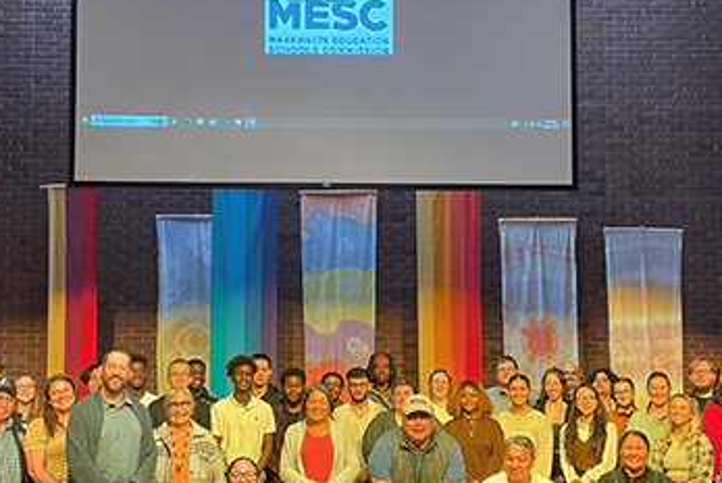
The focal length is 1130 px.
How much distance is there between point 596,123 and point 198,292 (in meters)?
3.74

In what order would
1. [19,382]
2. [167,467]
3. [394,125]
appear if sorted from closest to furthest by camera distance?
[167,467] → [19,382] → [394,125]

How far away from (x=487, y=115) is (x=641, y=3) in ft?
7.59

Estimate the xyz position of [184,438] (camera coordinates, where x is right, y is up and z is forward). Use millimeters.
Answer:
(-933, -1038, 5952)

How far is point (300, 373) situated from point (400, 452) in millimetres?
1639

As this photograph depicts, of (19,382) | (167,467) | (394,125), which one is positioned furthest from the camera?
(394,125)

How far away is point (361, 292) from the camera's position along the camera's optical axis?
9.43 meters

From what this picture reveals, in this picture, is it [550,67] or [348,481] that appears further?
[550,67]

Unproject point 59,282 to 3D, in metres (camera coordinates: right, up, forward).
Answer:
(-2.48, -0.33, 9.30)

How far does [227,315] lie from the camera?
30.3 ft

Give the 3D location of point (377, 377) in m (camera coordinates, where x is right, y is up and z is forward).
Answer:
(0.12, -0.96, 7.92)

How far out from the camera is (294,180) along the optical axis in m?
8.59

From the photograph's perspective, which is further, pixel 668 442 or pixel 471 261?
pixel 471 261

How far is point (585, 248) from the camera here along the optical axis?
980 cm

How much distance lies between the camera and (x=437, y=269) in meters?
9.54

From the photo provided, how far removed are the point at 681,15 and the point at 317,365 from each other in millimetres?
4443

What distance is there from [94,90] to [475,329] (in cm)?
363

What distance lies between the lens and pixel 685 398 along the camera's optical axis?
6653mm

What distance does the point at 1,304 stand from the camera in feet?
30.7

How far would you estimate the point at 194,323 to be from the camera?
30.4ft

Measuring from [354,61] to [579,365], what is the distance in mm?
3234

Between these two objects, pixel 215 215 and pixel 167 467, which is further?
pixel 215 215

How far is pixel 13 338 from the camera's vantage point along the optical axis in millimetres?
9351
